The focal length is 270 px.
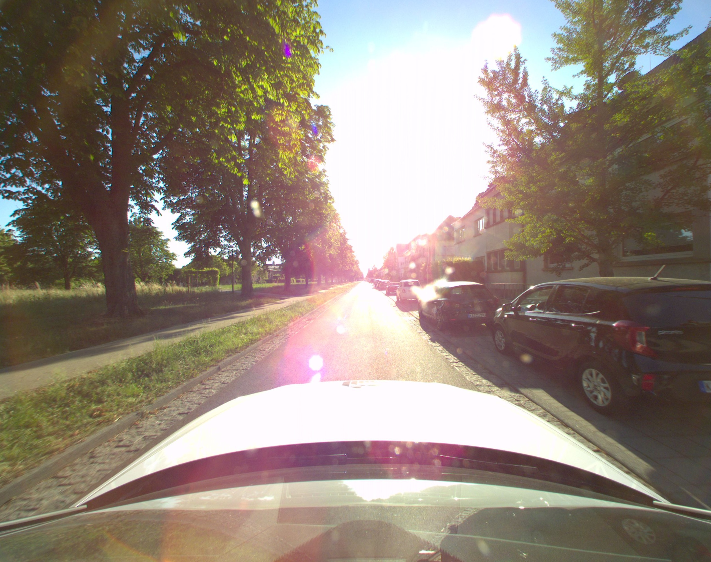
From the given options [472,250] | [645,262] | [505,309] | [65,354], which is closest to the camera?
[505,309]

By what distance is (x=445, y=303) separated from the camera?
25.5 feet

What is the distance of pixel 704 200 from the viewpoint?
6.40 meters

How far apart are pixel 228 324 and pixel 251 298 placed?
9915 mm

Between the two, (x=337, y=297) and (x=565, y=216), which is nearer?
(x=565, y=216)

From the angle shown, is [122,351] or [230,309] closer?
[122,351]

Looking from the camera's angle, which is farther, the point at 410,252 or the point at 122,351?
the point at 410,252

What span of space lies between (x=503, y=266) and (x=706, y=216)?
31.4ft

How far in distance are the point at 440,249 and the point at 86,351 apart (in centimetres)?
3957

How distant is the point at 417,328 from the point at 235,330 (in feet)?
18.2

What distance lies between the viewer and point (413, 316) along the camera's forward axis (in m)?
11.5

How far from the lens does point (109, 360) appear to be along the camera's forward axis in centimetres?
515

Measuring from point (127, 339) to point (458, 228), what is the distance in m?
26.0

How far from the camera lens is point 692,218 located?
7.74 metres

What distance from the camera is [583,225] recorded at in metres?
9.05

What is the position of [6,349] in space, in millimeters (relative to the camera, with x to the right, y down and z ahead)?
(-7203, 1398, 5413)

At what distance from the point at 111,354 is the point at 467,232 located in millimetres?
24653

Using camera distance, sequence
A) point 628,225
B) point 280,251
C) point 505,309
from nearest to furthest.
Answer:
1. point 505,309
2. point 628,225
3. point 280,251

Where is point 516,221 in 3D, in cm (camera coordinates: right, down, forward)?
(576, -213, 984)

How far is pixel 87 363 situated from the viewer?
4.96m

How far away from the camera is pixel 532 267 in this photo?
602 inches

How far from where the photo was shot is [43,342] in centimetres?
600

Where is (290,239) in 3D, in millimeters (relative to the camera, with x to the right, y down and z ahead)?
(-7882, -4413, 29747)
